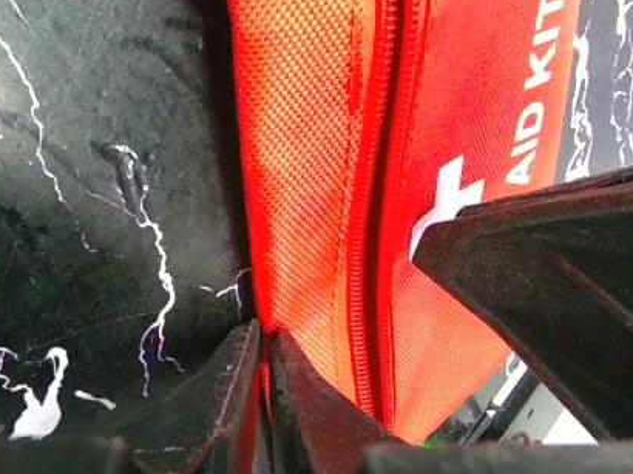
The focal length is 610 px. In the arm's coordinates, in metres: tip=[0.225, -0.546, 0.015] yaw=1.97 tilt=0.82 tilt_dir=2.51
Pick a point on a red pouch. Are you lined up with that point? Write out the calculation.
Red pouch: pixel (405, 11)
Where the gripper would land if lowered straight down: (257, 332)
Offset right in the picture ≈ 0.026 m
Offset up in the picture ≈ 0.074 m
Picture right, in the arm's axes = (cos(yaw), sin(yaw)) = (cos(1.97), sin(1.97)) = (-0.389, 0.921)
Picture up, in the arm's axes = (-sin(yaw), cos(yaw)) = (-0.921, -0.389)
Move = offset right · picture right + offset up · picture up = 0.026 · (-0.389, 0.921) + 0.074 · (-0.921, -0.389) = (-0.078, -0.005) m
Target = tip + move = (0.225, -0.546) + (-0.078, -0.005) = (0.147, -0.551) m
Length of the move = √((-0.078)² + (-0.005)²) = 0.078 m
Lined up (within 0.02 m)? 0.078 ≥ 0.02, so no
